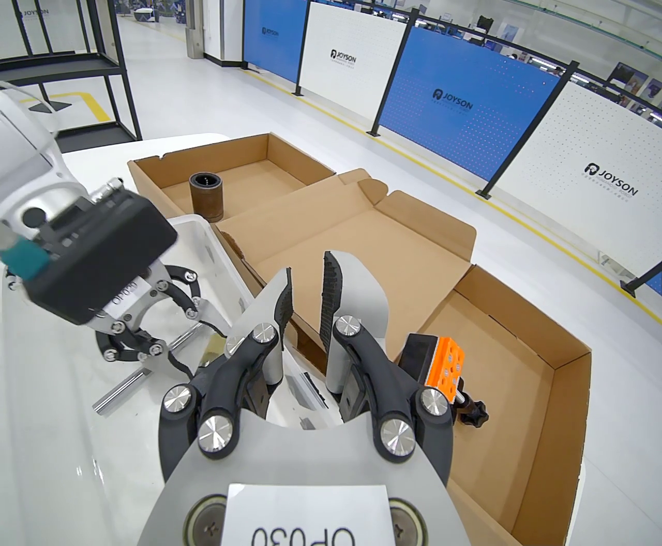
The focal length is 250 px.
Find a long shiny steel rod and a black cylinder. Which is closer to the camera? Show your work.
Long shiny steel rod: pixel (178, 344), depth ≈ 29.2 cm
Black cylinder: pixel (205, 186), depth ≈ 40.3 cm
Compare the depths: 29.2 < 40.3
Closer: long shiny steel rod
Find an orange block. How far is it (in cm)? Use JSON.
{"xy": [445, 372], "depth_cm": 24.2}
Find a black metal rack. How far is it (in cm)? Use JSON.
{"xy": [47, 67], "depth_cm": 93.5}
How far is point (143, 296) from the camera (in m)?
0.203
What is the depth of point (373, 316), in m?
0.104
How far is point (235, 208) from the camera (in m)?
0.476
